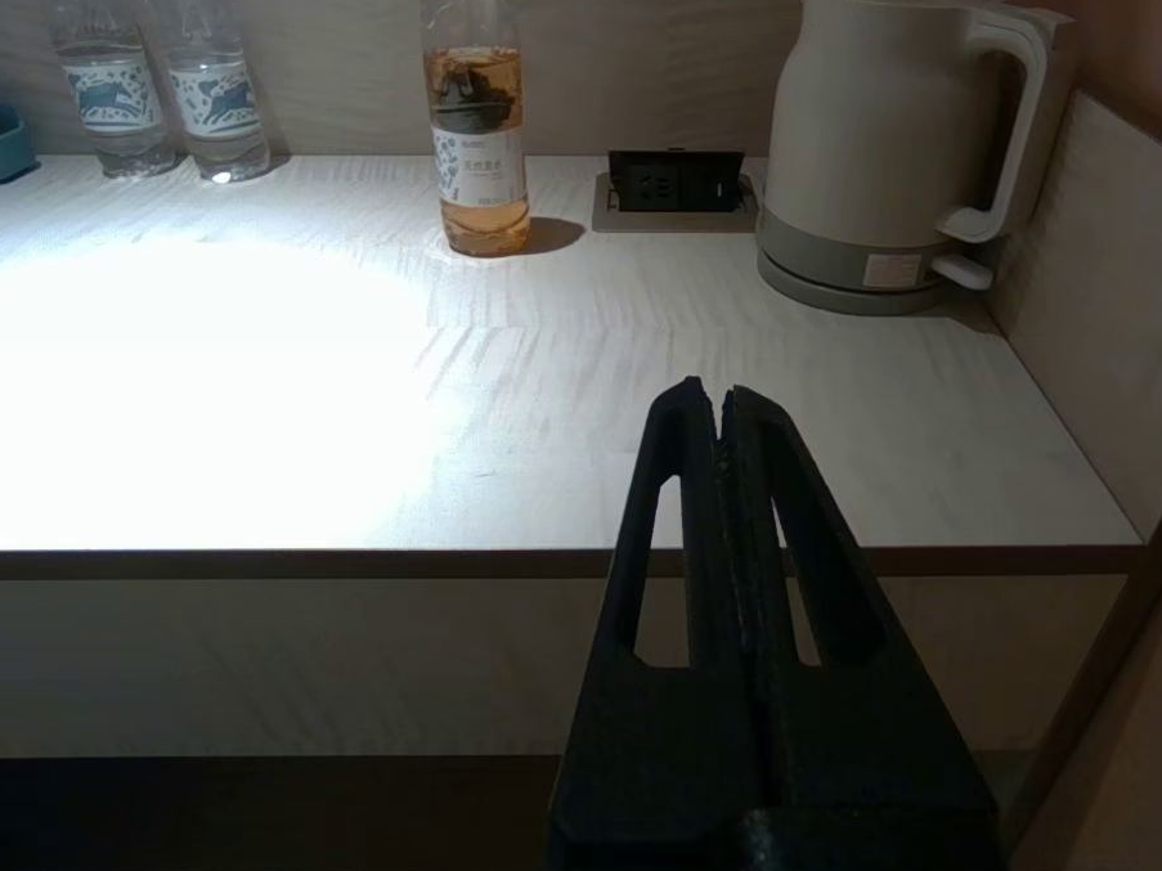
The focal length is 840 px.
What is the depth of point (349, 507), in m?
0.398
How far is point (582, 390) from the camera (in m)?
0.481
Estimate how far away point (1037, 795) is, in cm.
52.0
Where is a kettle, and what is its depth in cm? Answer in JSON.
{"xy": [887, 93], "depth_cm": 47.5}
